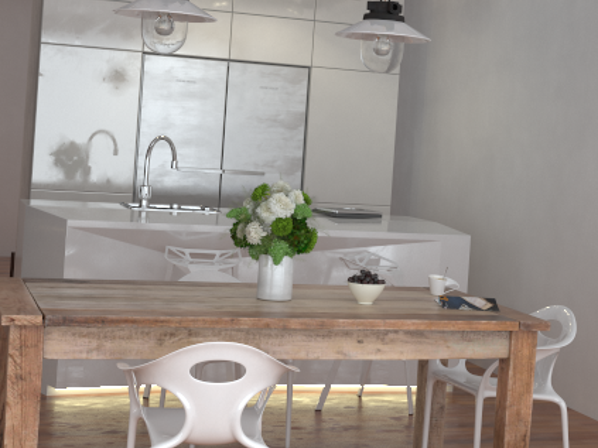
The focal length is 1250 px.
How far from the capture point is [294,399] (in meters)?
6.52

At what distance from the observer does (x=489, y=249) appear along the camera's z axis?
768 centimetres

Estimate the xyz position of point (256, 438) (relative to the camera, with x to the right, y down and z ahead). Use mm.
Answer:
(-129, 674, 4028)

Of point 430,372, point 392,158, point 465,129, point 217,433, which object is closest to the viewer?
point 217,433

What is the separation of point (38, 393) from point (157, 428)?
0.39 m

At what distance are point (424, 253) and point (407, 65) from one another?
9.20 ft

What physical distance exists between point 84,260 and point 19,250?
77 centimetres

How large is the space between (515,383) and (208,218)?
2.52 metres

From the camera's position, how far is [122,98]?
8.10 metres

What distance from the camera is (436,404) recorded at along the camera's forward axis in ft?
17.4

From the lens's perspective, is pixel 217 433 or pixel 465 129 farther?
pixel 465 129

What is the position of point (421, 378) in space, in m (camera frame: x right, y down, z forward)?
(0.52, 0.65, 5.33)

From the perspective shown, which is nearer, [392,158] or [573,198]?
[573,198]

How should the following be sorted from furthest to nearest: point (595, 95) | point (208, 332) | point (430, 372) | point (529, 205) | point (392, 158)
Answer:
point (392, 158) > point (529, 205) > point (595, 95) > point (430, 372) > point (208, 332)

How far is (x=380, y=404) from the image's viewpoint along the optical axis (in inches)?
255

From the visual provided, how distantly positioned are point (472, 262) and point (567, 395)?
145cm

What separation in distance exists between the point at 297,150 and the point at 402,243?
6.44 feet

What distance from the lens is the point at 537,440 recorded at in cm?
587

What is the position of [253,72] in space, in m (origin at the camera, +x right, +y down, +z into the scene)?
(-0.30, -1.00, 8.33)

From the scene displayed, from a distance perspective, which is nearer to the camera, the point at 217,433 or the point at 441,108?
the point at 217,433

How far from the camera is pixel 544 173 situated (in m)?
7.01

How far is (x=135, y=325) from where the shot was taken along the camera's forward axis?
161 inches

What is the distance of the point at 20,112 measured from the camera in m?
12.4
